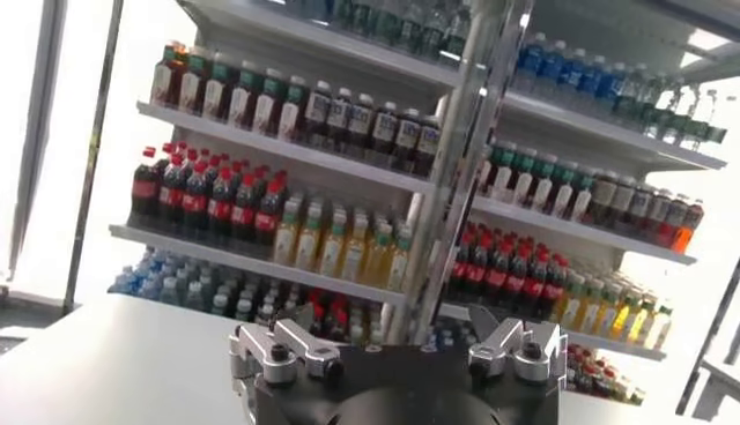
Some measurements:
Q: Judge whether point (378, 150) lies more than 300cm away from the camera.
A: no
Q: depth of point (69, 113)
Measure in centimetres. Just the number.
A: 163
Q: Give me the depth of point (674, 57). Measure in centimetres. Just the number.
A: 158
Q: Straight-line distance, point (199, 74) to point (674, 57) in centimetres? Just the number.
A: 185
